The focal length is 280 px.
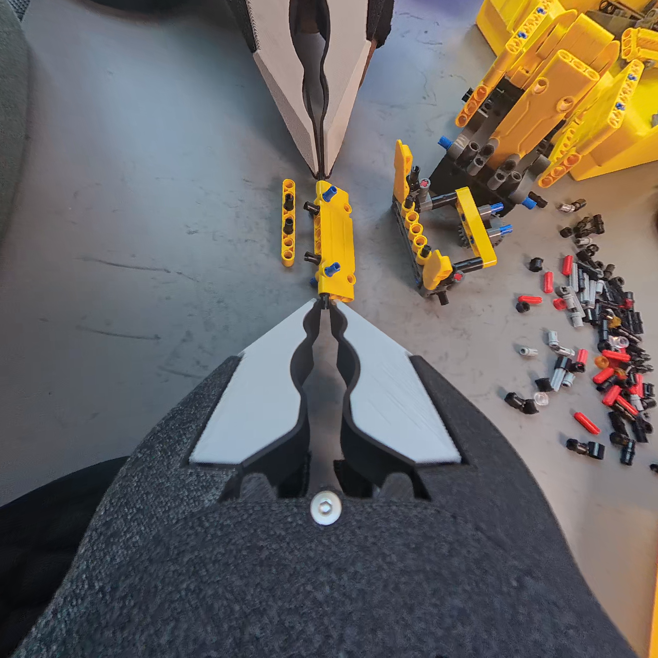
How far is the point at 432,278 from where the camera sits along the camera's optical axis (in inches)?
5.65

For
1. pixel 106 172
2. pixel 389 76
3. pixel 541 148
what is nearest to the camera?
pixel 106 172

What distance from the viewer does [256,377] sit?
0.284 ft

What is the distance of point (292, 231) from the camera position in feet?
0.532

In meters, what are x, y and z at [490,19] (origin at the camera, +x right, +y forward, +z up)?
(0.146, 0.248, 0.278)

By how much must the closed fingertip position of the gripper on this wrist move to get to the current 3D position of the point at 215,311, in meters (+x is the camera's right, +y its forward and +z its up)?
(-0.062, -0.002, -0.005)

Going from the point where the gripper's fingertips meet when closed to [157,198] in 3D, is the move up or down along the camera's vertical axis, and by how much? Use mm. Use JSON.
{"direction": "up", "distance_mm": 61}

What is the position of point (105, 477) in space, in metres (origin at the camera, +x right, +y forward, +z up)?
(-0.090, 0.111, -0.059)

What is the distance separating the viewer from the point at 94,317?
0.138m

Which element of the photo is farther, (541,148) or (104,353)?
(541,148)

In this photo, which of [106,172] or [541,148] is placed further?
[541,148]

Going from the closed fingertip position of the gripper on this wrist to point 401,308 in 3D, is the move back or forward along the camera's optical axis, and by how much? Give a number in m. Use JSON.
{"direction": "forward", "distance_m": 0.020}

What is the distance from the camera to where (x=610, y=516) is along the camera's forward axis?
0.534 ft

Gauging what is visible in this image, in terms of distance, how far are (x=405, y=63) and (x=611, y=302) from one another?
0.249 metres

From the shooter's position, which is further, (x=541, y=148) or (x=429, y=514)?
(x=541, y=148)

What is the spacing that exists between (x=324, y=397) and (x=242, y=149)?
16.6 centimetres

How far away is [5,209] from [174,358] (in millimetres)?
117

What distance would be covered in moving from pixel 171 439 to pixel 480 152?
21.7cm

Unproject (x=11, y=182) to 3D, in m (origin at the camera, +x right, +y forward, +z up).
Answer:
(-0.168, 0.146, 0.078)

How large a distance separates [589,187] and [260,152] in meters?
0.274

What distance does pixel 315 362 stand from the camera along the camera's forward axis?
154mm

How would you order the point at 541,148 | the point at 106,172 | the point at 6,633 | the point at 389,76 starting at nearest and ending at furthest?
1. the point at 6,633
2. the point at 106,172
3. the point at 541,148
4. the point at 389,76

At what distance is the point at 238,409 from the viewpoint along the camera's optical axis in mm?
76

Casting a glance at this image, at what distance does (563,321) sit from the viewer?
19.4 cm

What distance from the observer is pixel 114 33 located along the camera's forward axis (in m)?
0.183

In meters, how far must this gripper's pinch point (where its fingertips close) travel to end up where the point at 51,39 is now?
0.242

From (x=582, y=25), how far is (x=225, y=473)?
0.291 meters
